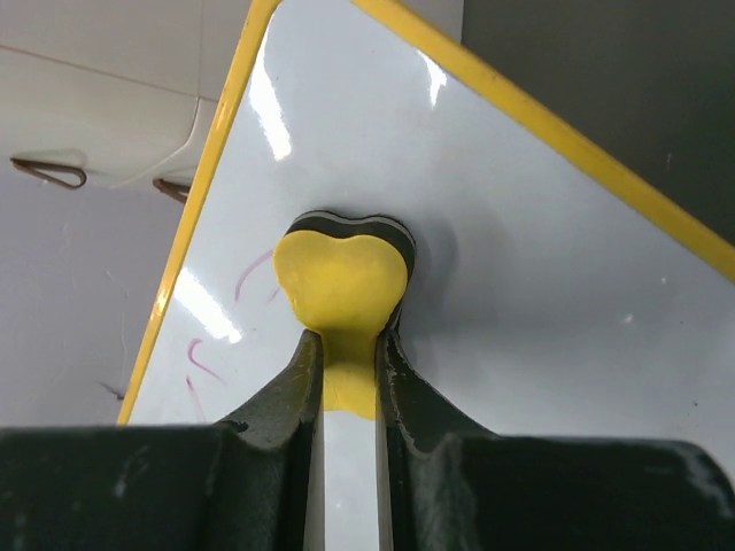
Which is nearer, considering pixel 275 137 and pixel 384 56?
pixel 384 56

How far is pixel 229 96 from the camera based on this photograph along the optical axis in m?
0.14

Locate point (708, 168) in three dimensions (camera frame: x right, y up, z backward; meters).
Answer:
(0.132, 0.043, -0.172)

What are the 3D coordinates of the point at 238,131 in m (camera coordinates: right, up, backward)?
(-0.041, 0.047, -0.143)

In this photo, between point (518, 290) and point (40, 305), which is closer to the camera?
point (518, 290)

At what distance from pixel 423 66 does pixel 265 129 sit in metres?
0.05

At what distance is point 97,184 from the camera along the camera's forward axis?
327 mm

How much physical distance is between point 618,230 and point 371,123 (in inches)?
2.90

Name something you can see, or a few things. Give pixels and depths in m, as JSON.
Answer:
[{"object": "yellow heart-shaped eraser", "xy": [342, 281], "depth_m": 0.125}]

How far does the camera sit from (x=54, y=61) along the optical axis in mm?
157

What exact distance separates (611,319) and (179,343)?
174mm

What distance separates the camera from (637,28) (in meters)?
0.19

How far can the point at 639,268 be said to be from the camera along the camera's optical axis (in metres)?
0.12

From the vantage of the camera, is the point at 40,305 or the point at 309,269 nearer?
the point at 309,269

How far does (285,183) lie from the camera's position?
14.7 cm

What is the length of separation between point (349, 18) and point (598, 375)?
0.13 meters

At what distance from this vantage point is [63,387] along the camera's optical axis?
517mm

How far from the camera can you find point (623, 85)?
198 millimetres
